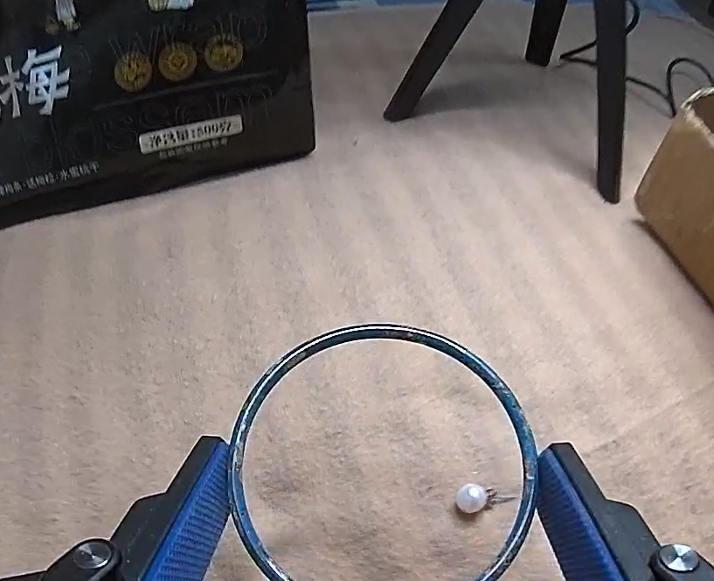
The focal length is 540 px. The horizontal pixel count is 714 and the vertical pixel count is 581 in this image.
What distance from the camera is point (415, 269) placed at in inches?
8.19

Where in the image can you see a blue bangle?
(378,334)

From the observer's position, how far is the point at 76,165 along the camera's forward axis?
0.217 metres

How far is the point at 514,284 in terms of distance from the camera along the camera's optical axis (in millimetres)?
204

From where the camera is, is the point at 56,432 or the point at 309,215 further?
the point at 309,215

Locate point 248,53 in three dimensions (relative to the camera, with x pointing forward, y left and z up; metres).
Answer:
(0.211, 0.047, 0.100)

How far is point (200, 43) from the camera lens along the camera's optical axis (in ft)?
0.663

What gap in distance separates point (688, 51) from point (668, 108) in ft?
0.452

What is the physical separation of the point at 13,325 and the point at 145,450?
0.085 m

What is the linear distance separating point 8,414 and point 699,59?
1.742 ft

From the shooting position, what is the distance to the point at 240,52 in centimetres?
20.9

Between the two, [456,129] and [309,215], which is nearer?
[309,215]

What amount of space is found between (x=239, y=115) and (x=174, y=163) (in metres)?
0.037

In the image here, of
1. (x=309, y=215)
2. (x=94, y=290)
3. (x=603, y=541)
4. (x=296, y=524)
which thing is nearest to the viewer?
(x=603, y=541)

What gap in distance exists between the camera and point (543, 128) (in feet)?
0.904

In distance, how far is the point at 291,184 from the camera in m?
0.237

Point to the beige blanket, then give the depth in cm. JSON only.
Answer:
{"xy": [28, 422], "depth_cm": 16.1}

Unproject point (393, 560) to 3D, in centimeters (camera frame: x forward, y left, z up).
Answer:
(14.0, -1.0, -7.7)

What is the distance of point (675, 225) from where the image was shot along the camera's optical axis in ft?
0.670
